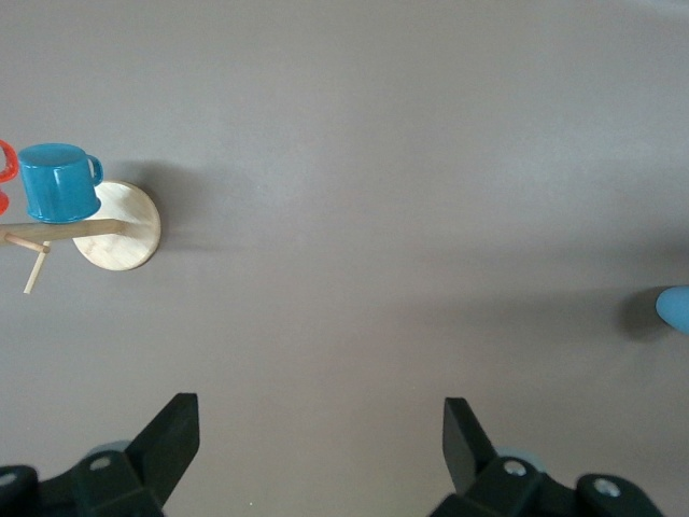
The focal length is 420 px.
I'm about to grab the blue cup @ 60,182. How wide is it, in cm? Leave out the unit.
9.0
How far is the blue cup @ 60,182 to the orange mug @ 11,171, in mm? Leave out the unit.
70
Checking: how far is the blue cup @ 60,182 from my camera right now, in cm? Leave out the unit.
45.2
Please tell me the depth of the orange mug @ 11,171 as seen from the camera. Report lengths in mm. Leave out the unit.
382
